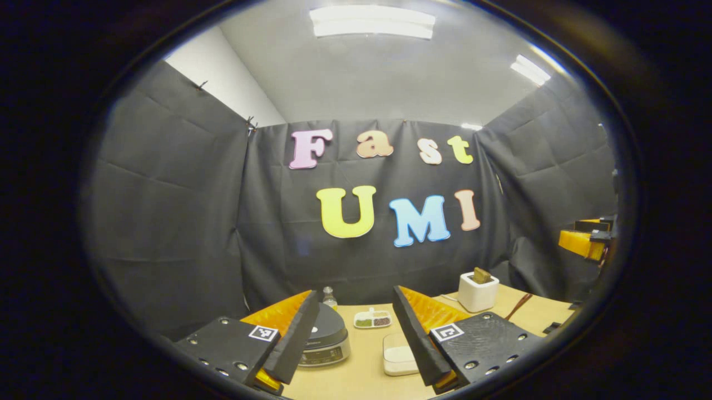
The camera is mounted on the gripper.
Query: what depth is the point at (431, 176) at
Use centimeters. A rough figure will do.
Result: 112 centimeters
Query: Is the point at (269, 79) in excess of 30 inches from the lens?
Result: yes
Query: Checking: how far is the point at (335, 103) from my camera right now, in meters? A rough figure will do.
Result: 2.56 meters
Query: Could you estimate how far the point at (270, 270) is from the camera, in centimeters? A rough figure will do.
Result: 89 centimeters
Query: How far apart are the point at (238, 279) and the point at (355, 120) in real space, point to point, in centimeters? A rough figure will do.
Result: 152 centimeters
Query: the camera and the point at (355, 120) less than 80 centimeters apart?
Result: no
